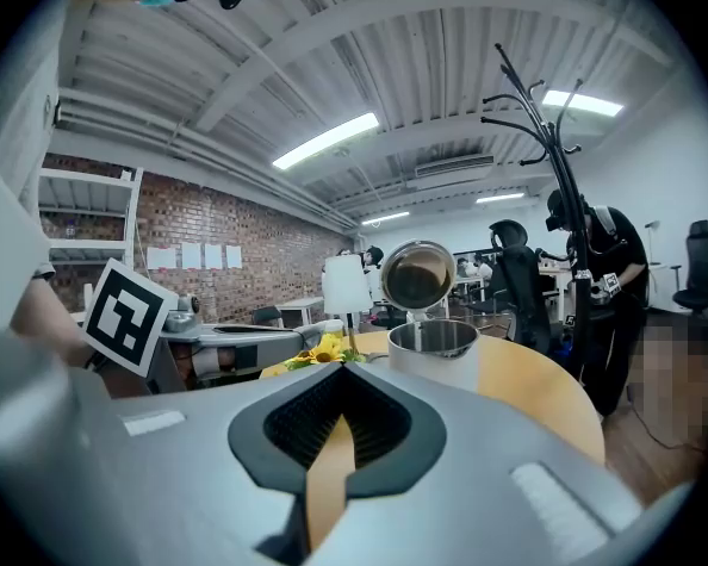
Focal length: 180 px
i need the depth for the open-lidded teapot near (435, 356)
Round it.
=> 0.2 metres
i need the depth for point (459, 309)
Round it.
=> 3.8 metres
i need the depth for point (221, 192)
Round it.
=> 1.8 metres
i need the depth for point (264, 165)
Round it.
=> 2.1 metres
